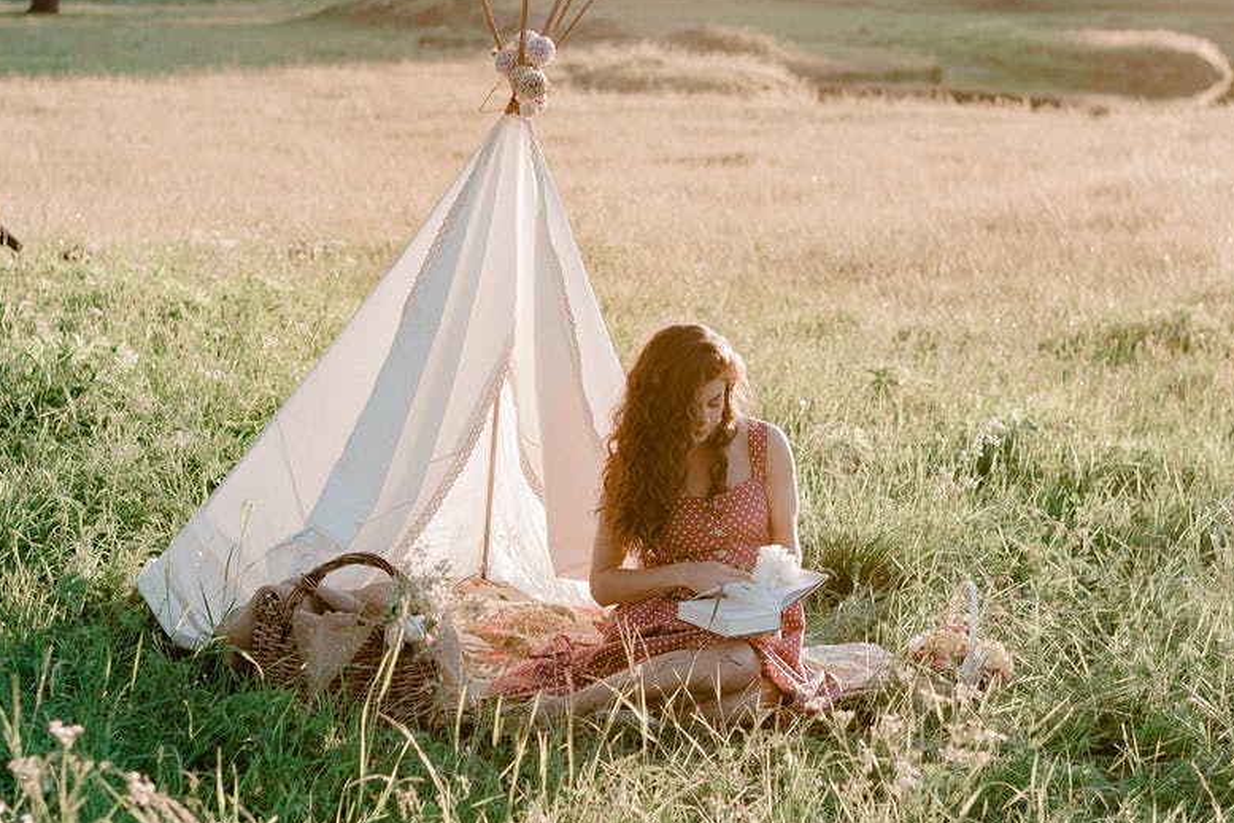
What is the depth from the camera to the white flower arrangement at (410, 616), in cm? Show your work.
Edge pixels: (412, 575), (413, 649)
Physical size parallel to the image plane ≈ 21.6 cm
Apparent size = √((413 - 412)² + (649 - 575)²) = 74 px
Focal length ≈ 1500 px
Depth = focal length · physical size / apparent size = 1500 · 21.6 / 74 = 437.8 cm
